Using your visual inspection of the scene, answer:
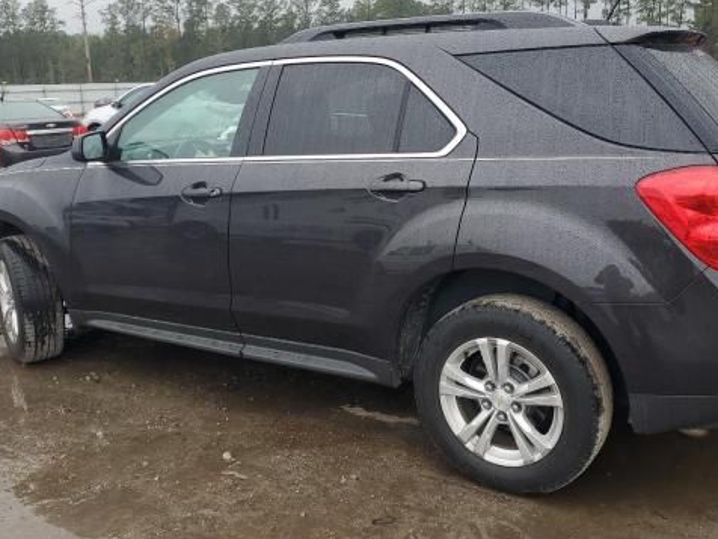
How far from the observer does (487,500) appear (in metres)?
3.01

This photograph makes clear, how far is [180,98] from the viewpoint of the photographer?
4.01m

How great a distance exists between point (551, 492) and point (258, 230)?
1.66m

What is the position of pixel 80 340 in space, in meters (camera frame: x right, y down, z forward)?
(-1.81, 0.46, 5.14)

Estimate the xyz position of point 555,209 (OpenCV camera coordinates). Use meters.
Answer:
(0.71, -0.22, 2.73)

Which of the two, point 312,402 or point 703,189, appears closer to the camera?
point 703,189

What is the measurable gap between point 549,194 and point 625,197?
0.27 metres

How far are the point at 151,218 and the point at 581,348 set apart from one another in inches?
86.9

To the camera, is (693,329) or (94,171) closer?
(693,329)

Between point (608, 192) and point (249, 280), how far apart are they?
5.53 feet

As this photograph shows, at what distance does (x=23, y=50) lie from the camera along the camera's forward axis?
70271 mm

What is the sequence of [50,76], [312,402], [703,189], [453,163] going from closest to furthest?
[703,189], [453,163], [312,402], [50,76]

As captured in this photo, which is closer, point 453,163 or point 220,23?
point 453,163

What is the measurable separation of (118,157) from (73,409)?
1.33 m

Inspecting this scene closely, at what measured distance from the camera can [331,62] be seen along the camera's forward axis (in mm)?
3428

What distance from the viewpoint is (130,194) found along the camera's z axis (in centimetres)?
396

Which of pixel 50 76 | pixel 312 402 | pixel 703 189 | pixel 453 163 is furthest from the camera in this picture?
pixel 50 76

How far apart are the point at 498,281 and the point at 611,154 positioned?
2.18ft

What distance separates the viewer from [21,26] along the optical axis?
74.5m

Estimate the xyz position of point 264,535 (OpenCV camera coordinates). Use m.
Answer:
(-0.34, 0.97, 2.87)

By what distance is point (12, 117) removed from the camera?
1196cm

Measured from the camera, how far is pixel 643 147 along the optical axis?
8.63 feet

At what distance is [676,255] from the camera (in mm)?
2545
